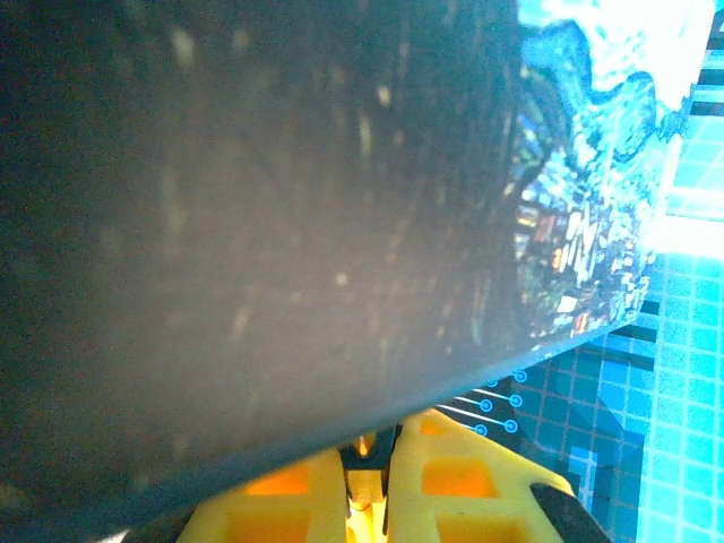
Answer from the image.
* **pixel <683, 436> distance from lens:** 0.575 m
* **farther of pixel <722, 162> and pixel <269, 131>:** pixel <722, 162>
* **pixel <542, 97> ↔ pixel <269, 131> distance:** 0.042 m
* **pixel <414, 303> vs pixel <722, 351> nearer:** pixel <414, 303>
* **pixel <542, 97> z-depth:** 0.061 m
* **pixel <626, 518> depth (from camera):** 0.552 m
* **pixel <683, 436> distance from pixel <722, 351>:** 0.134 m
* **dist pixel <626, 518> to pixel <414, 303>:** 0.672 m
